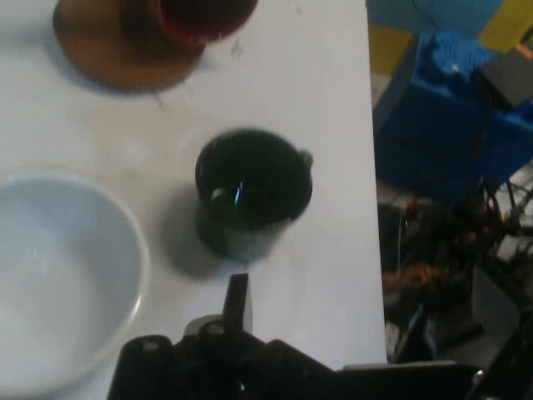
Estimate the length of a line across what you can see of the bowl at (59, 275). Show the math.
Actual size ≈ 13.4 cm
Edge pixels: (74, 179), (74, 383)
Apparent size = 383 - 179 = 204 px
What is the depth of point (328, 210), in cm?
46.7
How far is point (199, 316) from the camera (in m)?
0.388
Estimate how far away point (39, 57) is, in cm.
47.1
